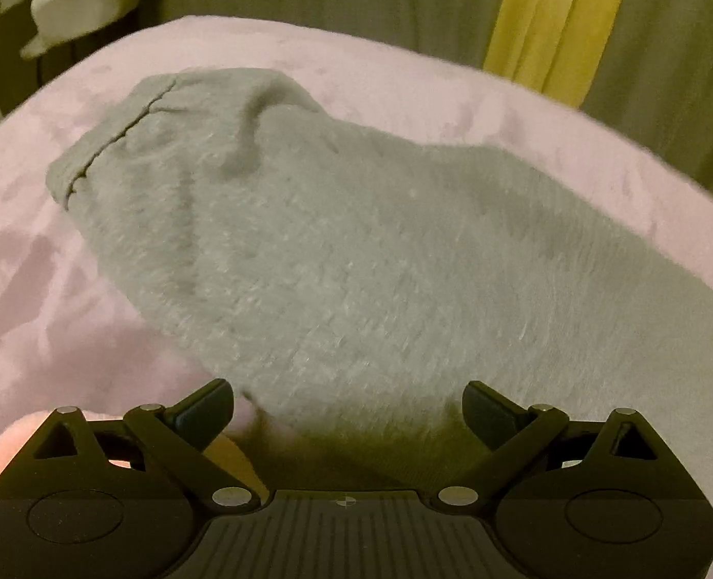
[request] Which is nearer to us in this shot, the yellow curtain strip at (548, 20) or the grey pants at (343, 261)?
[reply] The grey pants.
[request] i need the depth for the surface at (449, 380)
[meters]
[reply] 0.199 meters.
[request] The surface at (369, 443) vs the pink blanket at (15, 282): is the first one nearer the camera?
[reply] Yep.
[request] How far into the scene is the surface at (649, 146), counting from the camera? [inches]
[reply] 36.3 inches.
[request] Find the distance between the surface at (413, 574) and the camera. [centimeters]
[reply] 4.4 centimeters.
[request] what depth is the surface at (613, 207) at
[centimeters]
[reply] 31.3 centimeters.
